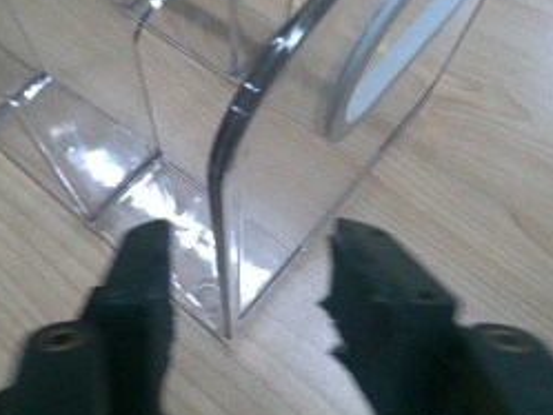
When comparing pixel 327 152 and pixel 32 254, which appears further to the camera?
pixel 327 152

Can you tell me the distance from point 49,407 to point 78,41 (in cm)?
24.1

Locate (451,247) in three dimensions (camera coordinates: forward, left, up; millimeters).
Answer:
(212, -72, -17)

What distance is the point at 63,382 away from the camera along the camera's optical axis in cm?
5.7

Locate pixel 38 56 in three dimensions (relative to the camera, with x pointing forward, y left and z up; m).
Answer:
(0.245, 0.126, 0.081)

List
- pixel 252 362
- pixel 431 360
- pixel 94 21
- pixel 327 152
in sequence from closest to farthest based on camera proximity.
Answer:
pixel 431 360
pixel 252 362
pixel 327 152
pixel 94 21

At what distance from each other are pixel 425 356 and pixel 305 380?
4.63 inches

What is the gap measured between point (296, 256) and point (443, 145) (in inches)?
3.44

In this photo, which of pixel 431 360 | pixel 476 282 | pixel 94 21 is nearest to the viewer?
pixel 431 360

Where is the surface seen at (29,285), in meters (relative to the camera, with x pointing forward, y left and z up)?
(0.192, 0.105, -0.033)

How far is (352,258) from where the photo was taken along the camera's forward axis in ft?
0.294

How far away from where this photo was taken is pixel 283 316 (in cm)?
19.4

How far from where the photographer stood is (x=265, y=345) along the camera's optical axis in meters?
0.189

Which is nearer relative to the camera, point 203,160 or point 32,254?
point 32,254

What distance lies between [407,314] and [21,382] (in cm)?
5.5

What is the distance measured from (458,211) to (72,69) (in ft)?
0.653

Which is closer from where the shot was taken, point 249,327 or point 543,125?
point 249,327

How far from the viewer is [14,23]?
0.254 metres

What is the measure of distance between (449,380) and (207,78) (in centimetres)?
20.1

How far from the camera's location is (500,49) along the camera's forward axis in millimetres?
260

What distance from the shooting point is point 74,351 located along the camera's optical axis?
0.063 meters

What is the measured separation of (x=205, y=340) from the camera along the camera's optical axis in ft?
0.617

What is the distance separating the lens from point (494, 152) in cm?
23.4
